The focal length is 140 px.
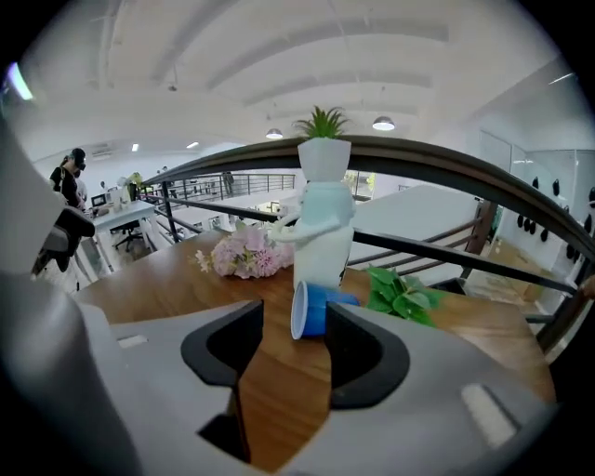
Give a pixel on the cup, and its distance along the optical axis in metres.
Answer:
(311, 308), 0.142 metres

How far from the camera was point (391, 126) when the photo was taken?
2.29m

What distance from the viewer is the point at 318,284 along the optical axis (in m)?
0.19

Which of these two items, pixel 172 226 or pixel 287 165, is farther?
pixel 172 226

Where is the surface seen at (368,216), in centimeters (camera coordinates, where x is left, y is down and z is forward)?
(-92.0, -22.3, 161.5)

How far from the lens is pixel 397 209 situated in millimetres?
1453

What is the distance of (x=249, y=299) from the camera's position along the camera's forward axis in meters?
0.21

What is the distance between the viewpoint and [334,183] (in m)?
0.15

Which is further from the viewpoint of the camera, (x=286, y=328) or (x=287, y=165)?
(x=287, y=165)

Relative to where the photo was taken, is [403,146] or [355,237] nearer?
[403,146]

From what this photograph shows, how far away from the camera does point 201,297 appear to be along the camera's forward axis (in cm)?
20.5

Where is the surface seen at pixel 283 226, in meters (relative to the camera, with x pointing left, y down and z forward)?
(0.017, -0.012, 0.216)

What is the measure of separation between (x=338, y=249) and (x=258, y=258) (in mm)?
146

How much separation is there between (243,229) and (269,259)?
0.07 metres

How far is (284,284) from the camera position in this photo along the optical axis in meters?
0.25

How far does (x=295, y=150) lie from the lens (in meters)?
0.33

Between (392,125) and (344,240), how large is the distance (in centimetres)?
376.5

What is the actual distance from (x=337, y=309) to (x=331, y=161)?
14.8 centimetres
